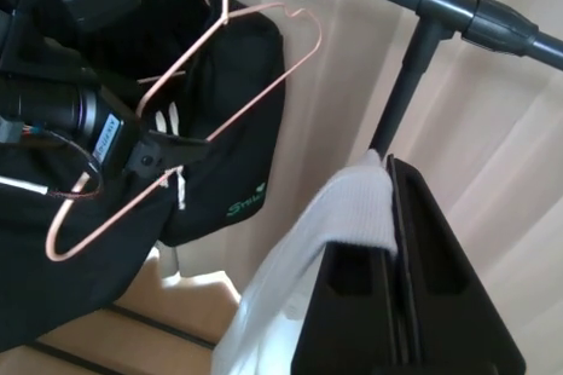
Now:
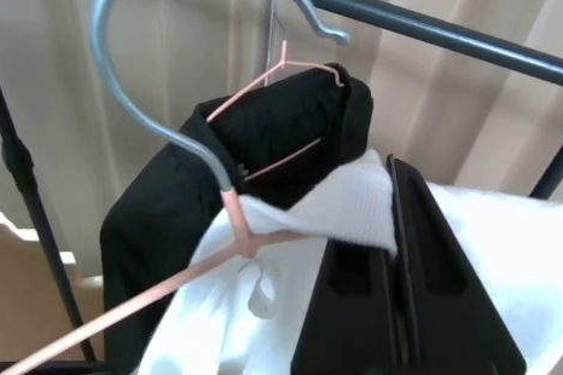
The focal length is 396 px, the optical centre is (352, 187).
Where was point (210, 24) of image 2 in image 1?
out of view
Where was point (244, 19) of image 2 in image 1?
out of view
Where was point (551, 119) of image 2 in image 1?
[458, 58]
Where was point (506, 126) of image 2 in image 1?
hidden
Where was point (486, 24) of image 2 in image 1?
out of view
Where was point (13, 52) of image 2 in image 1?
out of view
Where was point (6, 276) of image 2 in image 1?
out of view
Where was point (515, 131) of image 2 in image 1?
hidden
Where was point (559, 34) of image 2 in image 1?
out of view
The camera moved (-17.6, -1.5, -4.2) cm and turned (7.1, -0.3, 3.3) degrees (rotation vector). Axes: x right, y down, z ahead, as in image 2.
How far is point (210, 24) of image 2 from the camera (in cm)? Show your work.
Same point in image 1: out of view, so can't triangulate
Depth by eye ≈ 68.9 cm
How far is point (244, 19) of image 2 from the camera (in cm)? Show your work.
Same point in image 1: out of view, so can't triangulate
Depth by eye ≈ 66.9 cm
